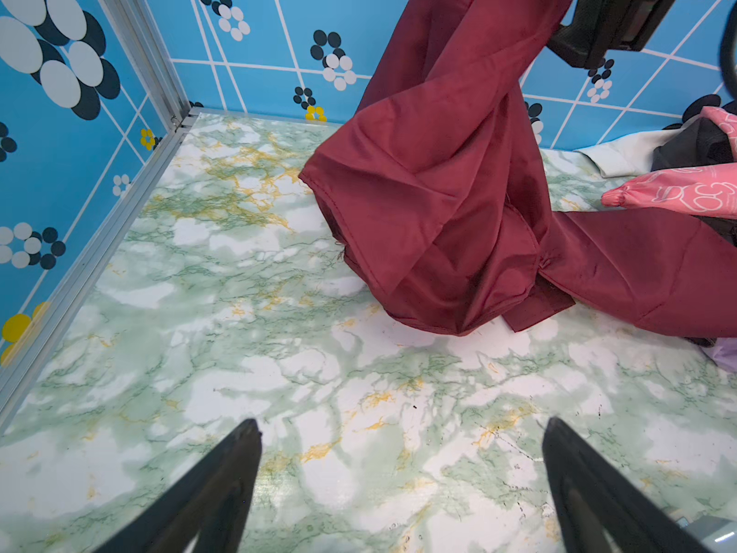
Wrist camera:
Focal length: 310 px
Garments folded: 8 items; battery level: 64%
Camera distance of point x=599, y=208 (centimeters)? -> approximately 46.4 cm
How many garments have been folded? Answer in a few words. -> 8 items
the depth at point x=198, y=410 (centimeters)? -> approximately 31.0 cm
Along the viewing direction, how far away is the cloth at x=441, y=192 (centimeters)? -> approximately 19.1 cm
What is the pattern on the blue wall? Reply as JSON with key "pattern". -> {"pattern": "flowers made of dots, with white lines"}
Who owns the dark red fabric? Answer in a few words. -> Can't tell from the photo.
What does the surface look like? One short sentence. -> It is a white and green marble-patterned surface with yellowish streaks.
